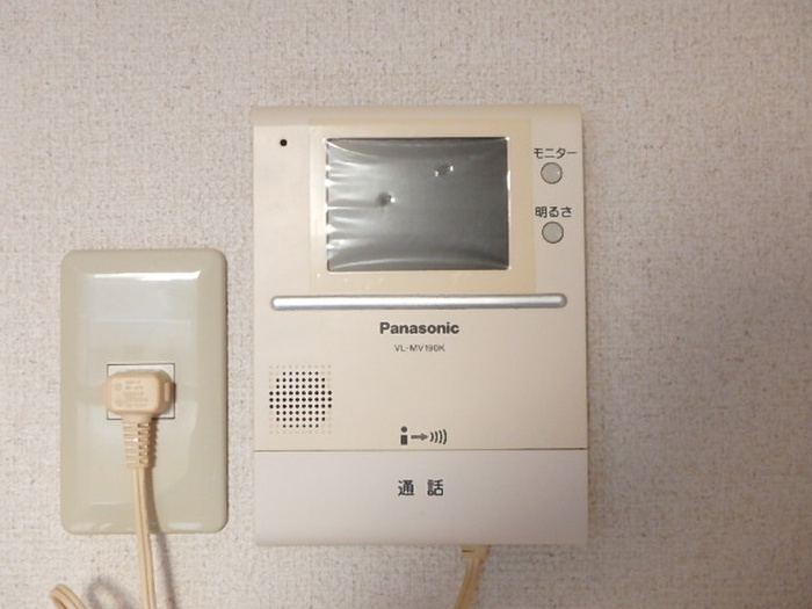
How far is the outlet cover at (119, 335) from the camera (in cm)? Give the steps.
Edges: (133, 250), (133, 533)
Physical size ≈ 11.8 cm
Apparent size = 533 - 250 = 283 px
Focal length ≈ 1150 px
Distance from the camera = focal length × physical size / apparent size = 1150 × 11.8 / 283 = 48.0 cm
